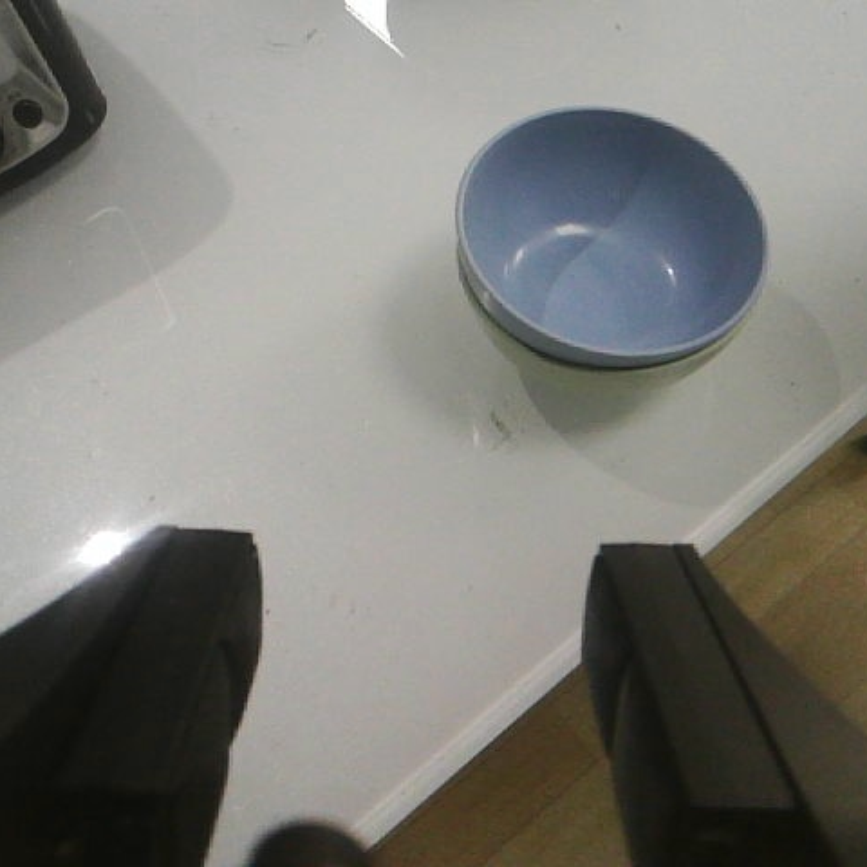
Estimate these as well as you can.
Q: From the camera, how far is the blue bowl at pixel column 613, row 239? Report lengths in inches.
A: The camera sees the blue bowl at pixel column 613, row 239 at a depth of 17.0 inches.
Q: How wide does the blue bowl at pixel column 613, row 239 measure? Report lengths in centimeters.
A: The width across the blue bowl at pixel column 613, row 239 works out to 12.8 centimeters.
